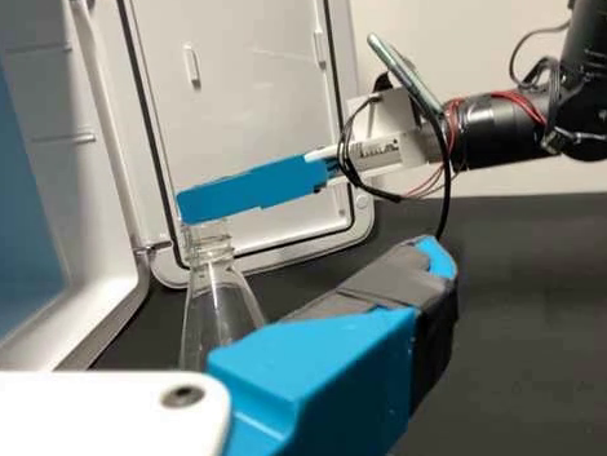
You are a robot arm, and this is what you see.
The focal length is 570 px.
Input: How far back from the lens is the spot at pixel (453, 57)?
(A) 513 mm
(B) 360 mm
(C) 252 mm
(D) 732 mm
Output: (D)
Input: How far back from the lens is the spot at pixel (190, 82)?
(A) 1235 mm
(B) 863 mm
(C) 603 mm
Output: (C)
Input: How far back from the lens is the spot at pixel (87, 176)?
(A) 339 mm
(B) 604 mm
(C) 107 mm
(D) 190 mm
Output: (B)
